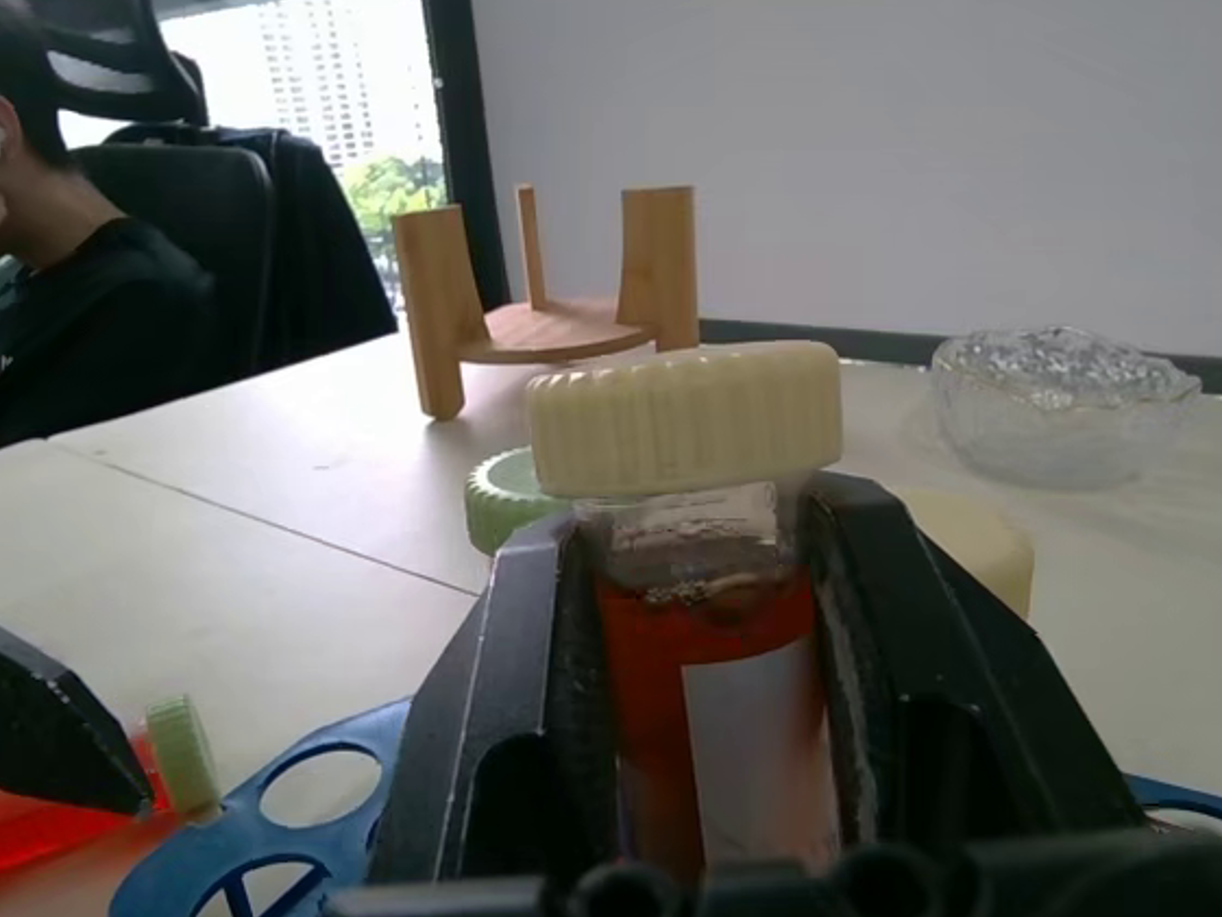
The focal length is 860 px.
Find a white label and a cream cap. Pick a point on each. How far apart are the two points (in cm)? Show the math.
White label: pixel (759, 713), depth ≈ 8.7 cm
Cream cap: pixel (715, 417), depth ≈ 7.9 cm
Offset in the image plane ≈ 3.0 cm
Depth offset = 8.7 - 7.9 = 0.8 cm
Total distance = sqrt(offset in the image plane^2 + depth offset^2) = sqrt(3.0^2 + 0.8^2) = 3.1 cm
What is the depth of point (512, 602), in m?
0.081
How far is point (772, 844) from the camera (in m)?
0.091
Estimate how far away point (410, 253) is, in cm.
56.6
